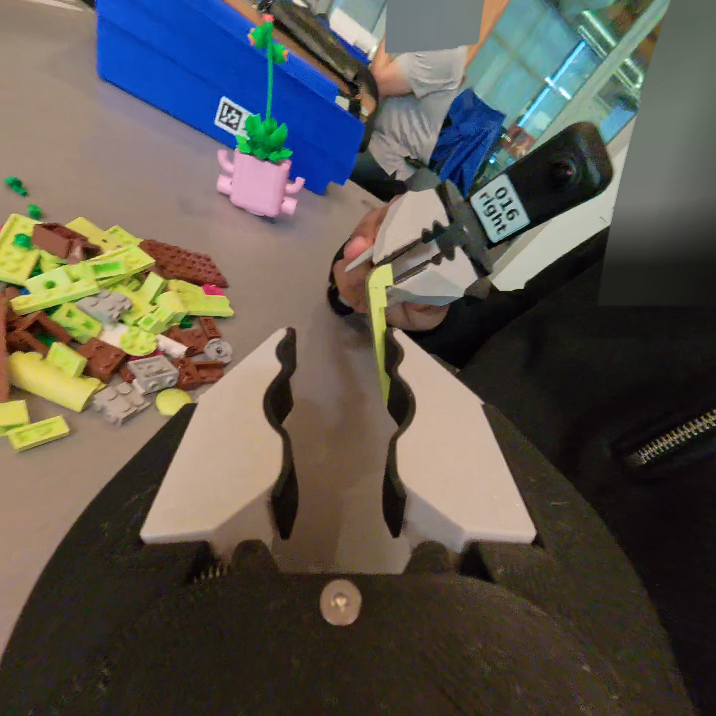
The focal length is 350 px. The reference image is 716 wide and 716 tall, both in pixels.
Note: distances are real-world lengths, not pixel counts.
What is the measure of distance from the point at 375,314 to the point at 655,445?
152 mm

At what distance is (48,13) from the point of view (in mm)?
392

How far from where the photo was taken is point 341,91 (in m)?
1.398

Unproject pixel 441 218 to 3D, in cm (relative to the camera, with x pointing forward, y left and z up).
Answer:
(20.9, -4.9, 8.2)

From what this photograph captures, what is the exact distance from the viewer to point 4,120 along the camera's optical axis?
0.234 meters

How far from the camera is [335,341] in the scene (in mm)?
281

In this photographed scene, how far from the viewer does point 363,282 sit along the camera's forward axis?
9.97 inches

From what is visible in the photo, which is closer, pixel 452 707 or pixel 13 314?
pixel 452 707

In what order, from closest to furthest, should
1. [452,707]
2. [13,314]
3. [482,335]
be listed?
1. [452,707]
2. [13,314]
3. [482,335]

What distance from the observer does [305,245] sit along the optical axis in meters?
0.364

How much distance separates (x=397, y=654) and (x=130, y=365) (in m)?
0.163

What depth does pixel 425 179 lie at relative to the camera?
0.212 meters

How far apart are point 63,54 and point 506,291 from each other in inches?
20.53

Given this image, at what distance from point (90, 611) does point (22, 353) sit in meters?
0.144

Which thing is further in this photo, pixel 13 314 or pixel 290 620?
pixel 13 314

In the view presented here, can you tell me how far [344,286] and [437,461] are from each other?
202mm

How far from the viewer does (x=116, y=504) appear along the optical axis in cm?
6.5

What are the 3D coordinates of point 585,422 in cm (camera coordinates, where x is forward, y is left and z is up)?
(20.7, -13.3, -3.8)

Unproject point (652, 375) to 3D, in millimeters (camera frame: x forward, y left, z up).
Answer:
(195, -160, -9)

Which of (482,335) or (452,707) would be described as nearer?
(452,707)

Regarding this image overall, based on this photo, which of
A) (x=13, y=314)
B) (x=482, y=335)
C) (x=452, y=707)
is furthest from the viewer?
(x=482, y=335)

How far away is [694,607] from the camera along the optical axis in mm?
127

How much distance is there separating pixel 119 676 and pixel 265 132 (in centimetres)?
34.4
